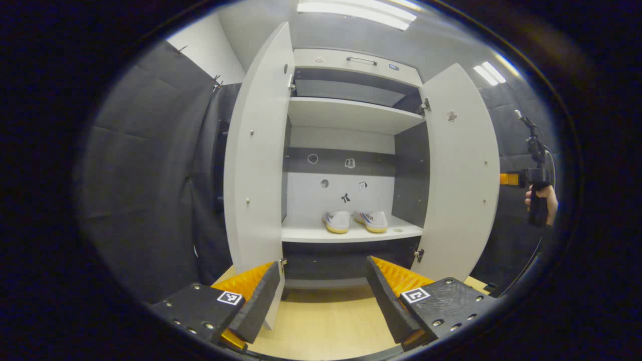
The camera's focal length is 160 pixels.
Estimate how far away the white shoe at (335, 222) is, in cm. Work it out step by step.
True span: about 8.9 cm
Edges: (323, 222), (349, 222)
Span in the image = 349 - 323 = 26 px
Distance = focal length * true span / span in the image = 160 * 8.9 / 26 = 54.8 cm
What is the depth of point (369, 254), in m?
0.747
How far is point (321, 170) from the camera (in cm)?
73.6
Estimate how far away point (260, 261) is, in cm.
24.3
